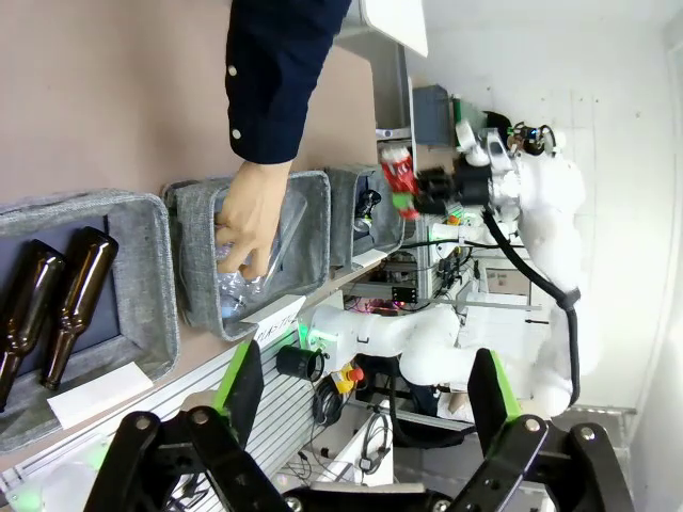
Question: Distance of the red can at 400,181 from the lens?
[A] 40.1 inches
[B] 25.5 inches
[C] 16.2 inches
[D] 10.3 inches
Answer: [B] 25.5 inches

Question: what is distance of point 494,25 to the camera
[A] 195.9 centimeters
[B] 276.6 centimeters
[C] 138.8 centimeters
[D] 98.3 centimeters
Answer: [B] 276.6 centimeters

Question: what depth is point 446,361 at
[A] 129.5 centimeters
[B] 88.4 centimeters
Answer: [B] 88.4 centimeters

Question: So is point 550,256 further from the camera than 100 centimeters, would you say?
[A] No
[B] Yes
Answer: [A] No

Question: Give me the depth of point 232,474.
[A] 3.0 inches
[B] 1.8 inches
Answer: [A] 3.0 inches

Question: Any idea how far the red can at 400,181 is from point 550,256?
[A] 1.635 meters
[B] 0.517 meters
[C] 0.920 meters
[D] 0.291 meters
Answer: [D] 0.291 meters

